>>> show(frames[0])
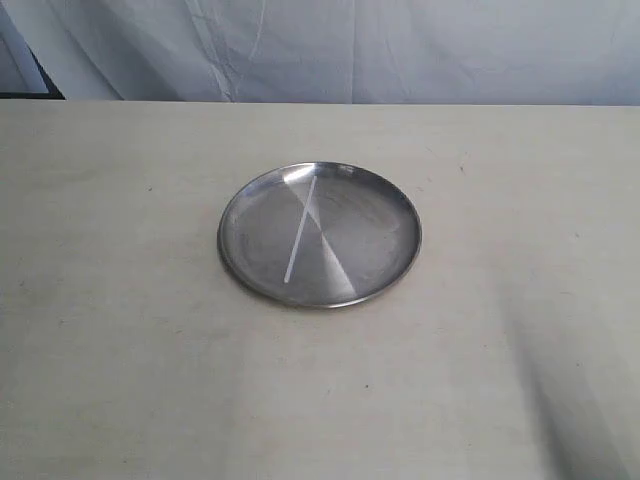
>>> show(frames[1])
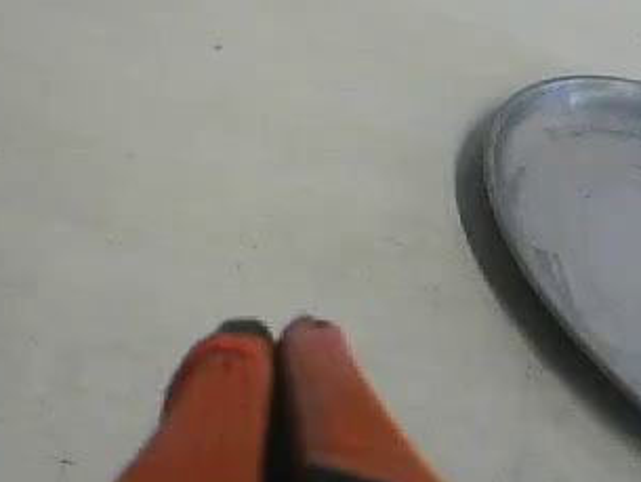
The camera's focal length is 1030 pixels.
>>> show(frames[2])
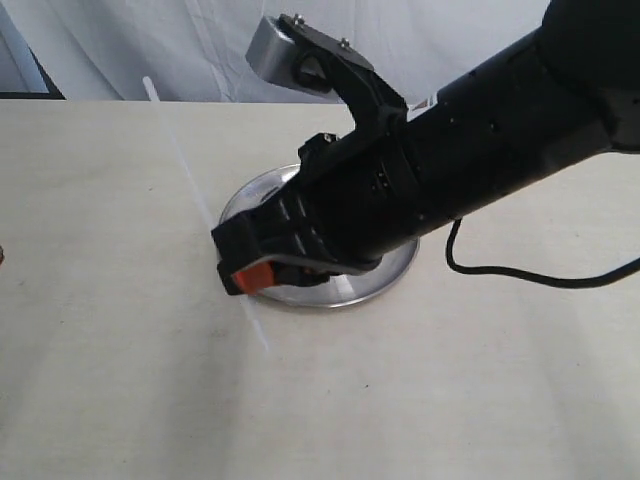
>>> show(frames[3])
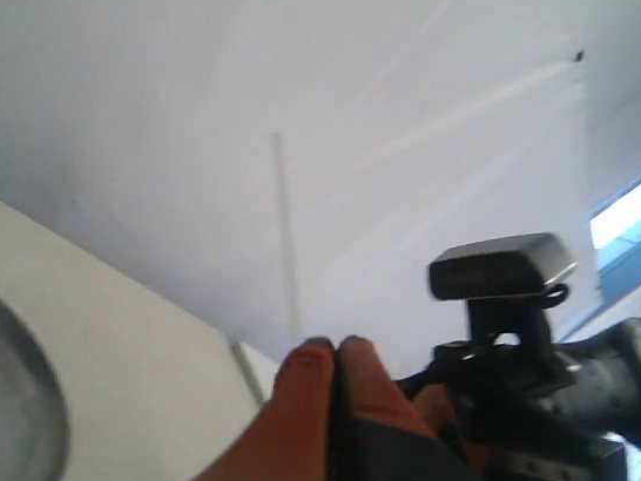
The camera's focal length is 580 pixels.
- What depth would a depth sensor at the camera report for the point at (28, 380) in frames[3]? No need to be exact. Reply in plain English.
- Close to 55 cm.
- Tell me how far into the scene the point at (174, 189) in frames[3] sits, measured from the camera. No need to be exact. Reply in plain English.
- It's about 104 cm away.
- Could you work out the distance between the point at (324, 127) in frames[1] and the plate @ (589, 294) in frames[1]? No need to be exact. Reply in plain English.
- My estimate is 13 cm.
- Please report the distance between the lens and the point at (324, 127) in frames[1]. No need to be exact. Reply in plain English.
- That's 46 cm.
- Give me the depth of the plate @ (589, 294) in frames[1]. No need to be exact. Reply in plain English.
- Close to 44 cm.
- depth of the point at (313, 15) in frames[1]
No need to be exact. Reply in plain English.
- About 52 cm.
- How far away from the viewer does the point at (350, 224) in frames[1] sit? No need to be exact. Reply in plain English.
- 42 cm or so.
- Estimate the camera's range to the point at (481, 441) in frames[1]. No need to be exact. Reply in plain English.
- Its depth is about 36 cm.
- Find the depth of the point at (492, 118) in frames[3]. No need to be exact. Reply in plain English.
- 137 cm from the camera.
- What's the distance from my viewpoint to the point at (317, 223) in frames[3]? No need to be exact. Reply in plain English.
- It's about 128 cm away.
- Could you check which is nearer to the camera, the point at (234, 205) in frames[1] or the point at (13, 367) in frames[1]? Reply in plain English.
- It looks like the point at (13, 367) in frames[1] is nearer.
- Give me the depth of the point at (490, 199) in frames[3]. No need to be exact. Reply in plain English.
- 159 cm.
